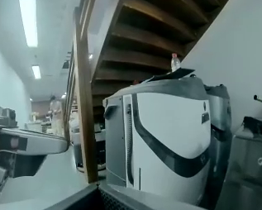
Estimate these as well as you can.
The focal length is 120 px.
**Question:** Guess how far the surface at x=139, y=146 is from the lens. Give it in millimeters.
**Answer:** Approx. 681 mm

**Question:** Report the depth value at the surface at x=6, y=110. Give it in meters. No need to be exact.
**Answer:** Approx. 0.15 m

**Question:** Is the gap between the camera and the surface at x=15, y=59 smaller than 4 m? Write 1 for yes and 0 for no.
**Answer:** 1

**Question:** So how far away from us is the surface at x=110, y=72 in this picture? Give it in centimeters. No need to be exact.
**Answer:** Approx. 154 cm

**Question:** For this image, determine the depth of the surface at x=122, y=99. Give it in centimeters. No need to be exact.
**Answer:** Approx. 78 cm

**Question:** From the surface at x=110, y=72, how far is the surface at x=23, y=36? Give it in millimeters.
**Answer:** Approx. 1904 mm

